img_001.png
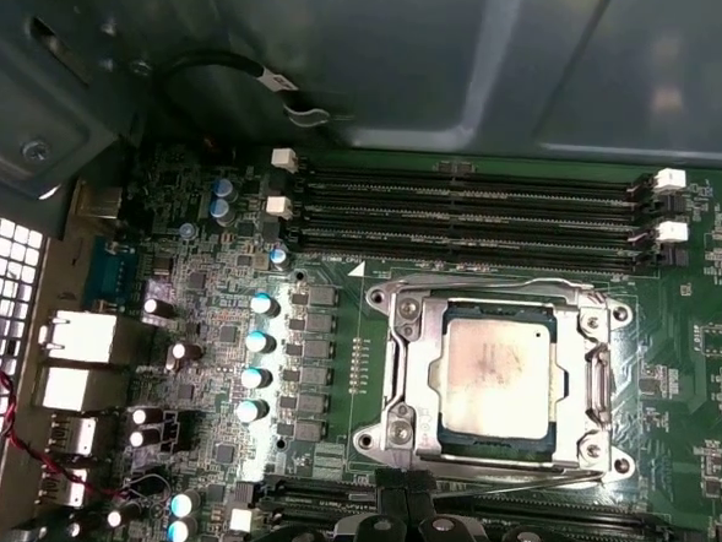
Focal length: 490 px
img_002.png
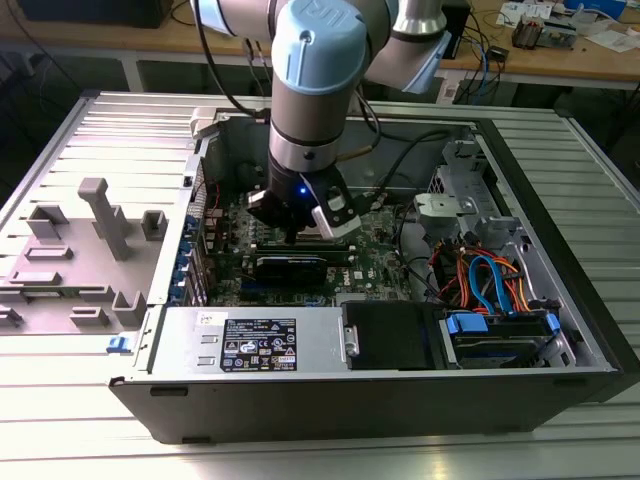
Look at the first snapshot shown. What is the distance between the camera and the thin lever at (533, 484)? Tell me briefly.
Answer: Looks like 6.8 inches.
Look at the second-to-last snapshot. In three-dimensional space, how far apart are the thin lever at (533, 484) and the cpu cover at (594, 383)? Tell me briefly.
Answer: Somewhere around 1.7 inches.
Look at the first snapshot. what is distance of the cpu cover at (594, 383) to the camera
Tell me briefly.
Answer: Depth: 6.9 inches.
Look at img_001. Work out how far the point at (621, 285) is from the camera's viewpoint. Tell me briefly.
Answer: 7.4 inches from the camera.
